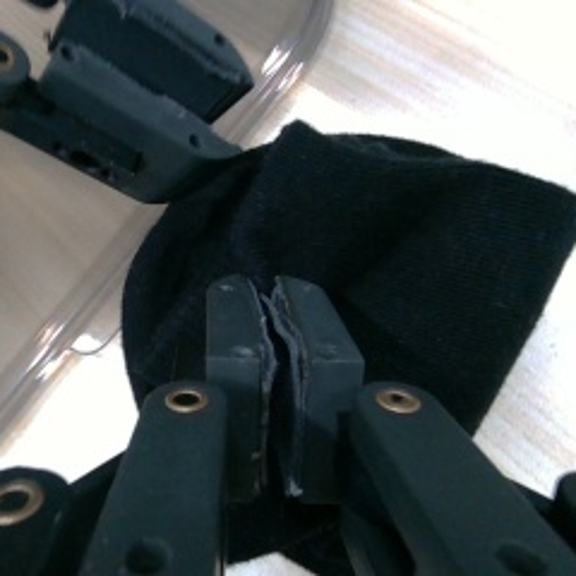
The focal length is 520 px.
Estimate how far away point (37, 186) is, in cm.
17.1
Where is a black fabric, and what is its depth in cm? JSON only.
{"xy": [430, 234], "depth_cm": 8.8}
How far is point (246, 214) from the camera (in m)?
0.096
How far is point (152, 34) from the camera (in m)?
0.105
